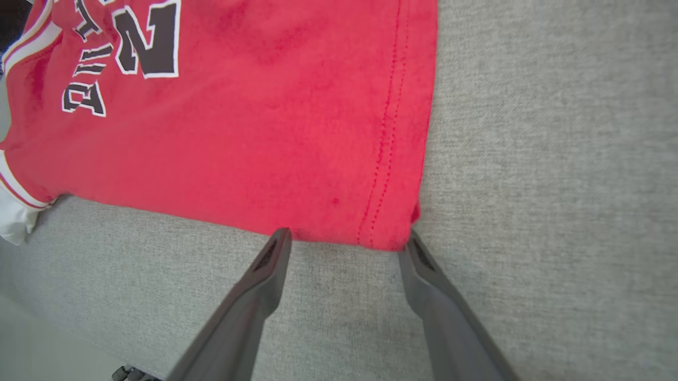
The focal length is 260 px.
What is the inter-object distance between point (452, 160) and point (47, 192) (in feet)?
0.950

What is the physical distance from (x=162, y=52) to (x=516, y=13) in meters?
0.181

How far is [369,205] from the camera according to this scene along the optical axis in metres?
0.107

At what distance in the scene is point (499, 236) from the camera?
96 millimetres

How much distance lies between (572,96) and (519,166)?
0.095ft

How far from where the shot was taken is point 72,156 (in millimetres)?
178

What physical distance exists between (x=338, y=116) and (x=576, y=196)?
0.310ft

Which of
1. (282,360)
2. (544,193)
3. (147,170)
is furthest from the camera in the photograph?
(147,170)

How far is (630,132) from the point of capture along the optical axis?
82mm

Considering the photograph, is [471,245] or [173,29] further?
[173,29]

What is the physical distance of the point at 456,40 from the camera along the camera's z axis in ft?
0.340

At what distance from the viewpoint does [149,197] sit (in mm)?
151

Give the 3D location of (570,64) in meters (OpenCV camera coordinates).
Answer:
(0.082, -0.052, 0.089)

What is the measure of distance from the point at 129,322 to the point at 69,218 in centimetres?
11.0

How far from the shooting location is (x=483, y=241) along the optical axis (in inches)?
3.83

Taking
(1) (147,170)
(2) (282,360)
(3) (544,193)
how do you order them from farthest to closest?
(1) (147,170)
(2) (282,360)
(3) (544,193)

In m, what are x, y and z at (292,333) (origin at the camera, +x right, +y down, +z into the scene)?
(-0.022, 0.056, 0.121)

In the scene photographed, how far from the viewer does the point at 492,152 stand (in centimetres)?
9.7

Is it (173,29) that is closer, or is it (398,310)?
(398,310)

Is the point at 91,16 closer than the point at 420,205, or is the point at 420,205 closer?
the point at 420,205

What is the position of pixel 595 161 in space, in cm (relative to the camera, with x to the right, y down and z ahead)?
(8.7, -1.7, 8.6)

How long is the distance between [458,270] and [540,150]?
5.2 cm

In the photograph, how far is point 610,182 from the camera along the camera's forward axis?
3.31 inches
